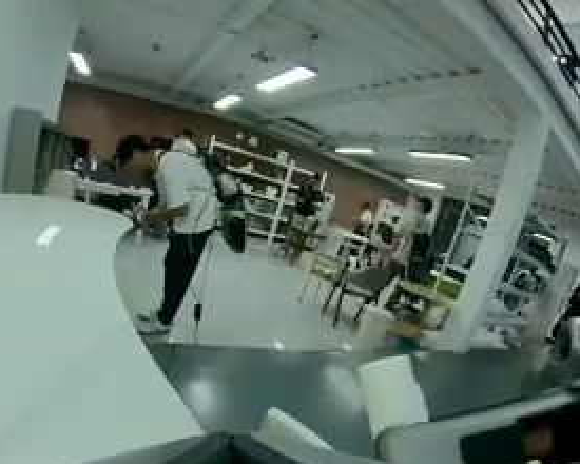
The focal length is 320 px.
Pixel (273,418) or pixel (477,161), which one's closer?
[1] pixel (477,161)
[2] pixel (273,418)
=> 2
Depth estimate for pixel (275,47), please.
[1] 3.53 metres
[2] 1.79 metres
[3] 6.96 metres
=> 1
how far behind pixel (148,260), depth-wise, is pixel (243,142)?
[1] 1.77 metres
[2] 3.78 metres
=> 1
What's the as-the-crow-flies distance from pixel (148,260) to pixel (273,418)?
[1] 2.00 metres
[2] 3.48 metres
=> 2
